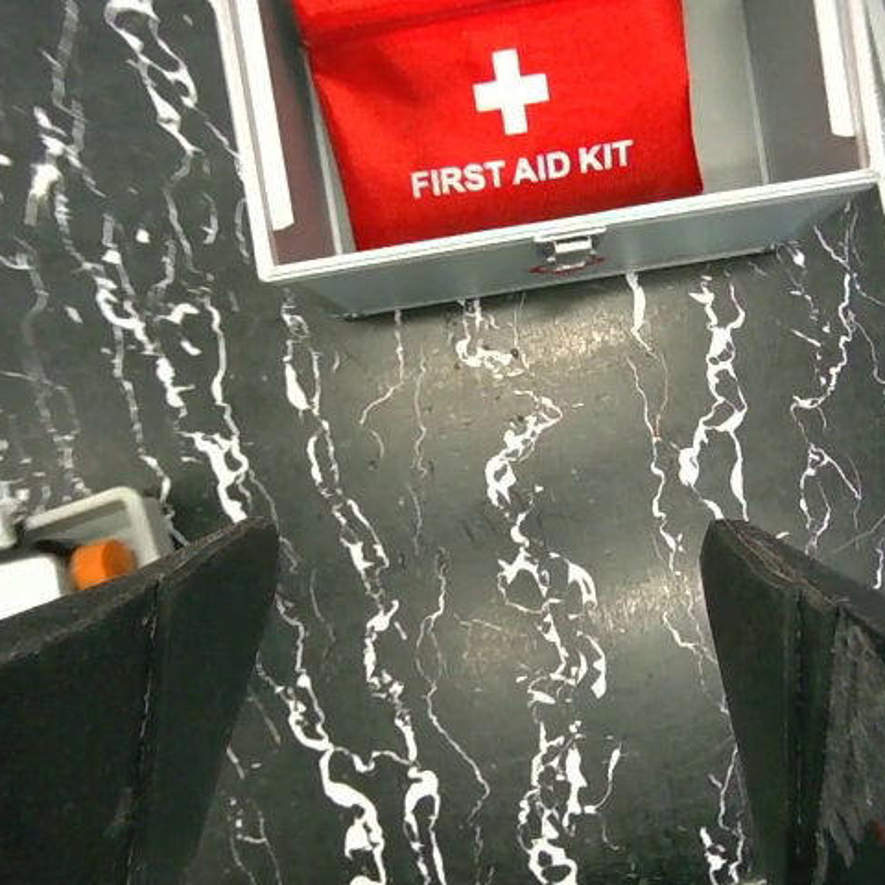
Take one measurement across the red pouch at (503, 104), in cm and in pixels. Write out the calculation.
True size: about 18.1 cm
Edges: (328, 124), (689, 84)
Size in the image = sqrt((689 - 328)^2 + (124 - 84)^2) = 363 px
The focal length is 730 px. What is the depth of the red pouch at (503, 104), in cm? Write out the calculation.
Distance from the camera = focal length * true size / size in the image = 730 * 18.1 / 363 = 36.4 cm
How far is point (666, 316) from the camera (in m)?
0.406
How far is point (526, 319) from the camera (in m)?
0.407
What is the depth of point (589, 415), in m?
0.409
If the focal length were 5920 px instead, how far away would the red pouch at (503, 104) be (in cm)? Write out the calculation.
Distance from the camera = focal length * true size / size in the image = 5920 * 18.1 / 363 = 295.2 cm
